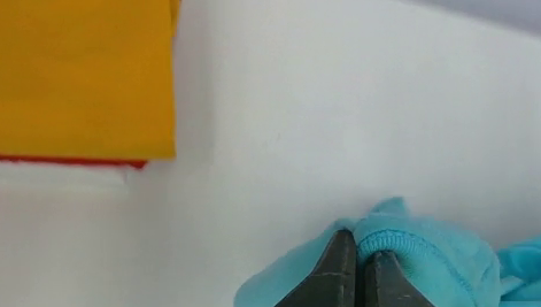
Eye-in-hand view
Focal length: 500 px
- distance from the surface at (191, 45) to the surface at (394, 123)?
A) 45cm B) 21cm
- B)
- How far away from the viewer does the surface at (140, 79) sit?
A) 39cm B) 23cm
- A)
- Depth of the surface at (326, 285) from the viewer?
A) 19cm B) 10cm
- B)
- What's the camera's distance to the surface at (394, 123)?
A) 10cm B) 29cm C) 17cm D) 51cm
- D)
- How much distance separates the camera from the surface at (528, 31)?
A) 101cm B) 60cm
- B)
